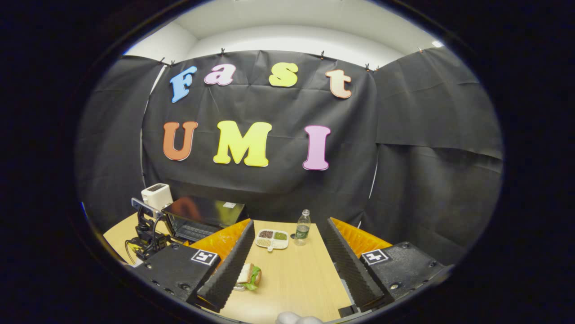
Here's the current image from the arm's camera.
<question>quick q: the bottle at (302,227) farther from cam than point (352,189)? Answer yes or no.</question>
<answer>no</answer>
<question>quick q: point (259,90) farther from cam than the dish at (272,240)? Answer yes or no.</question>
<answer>yes</answer>
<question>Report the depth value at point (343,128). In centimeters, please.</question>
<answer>81.2 cm</answer>
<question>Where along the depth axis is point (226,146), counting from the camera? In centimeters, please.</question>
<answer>80.5 cm</answer>
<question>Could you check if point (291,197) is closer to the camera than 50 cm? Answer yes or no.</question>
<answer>no</answer>
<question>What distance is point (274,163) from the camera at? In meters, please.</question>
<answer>0.828 m</answer>
